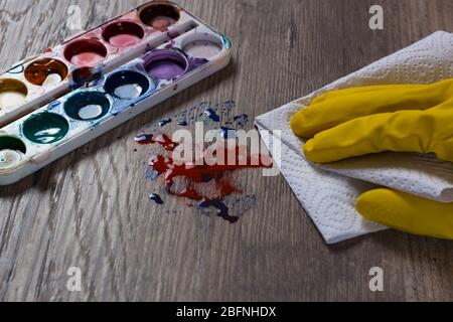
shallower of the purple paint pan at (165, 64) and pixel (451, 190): Pixel (451, 190).
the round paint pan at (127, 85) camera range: 52.6cm.
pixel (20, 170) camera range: 48.3cm.
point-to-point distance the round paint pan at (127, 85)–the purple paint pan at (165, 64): 2.6cm.
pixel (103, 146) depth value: 50.4cm.
